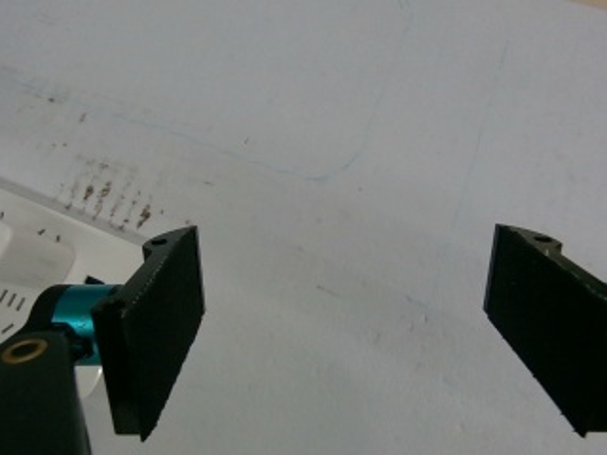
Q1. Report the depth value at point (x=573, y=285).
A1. About 7 centimetres from the camera.

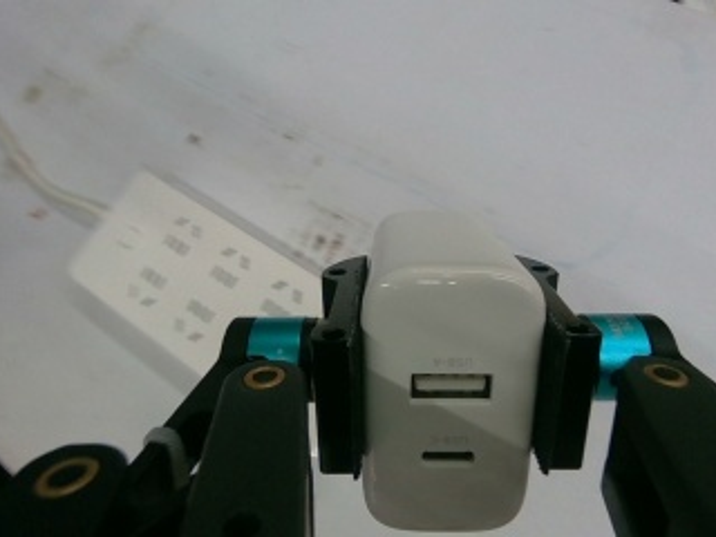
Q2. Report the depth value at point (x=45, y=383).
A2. About 35 centimetres from the camera.

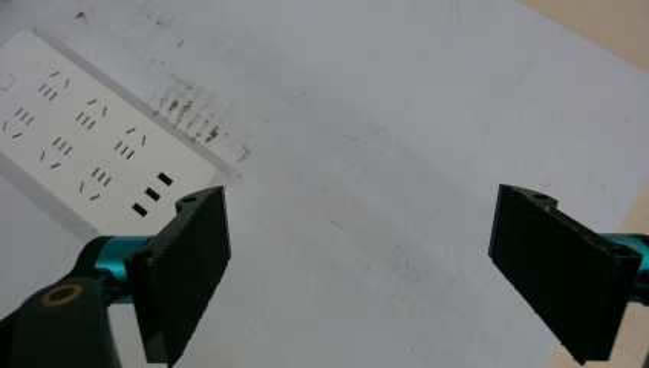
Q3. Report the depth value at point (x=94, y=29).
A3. About 31 centimetres from the camera.

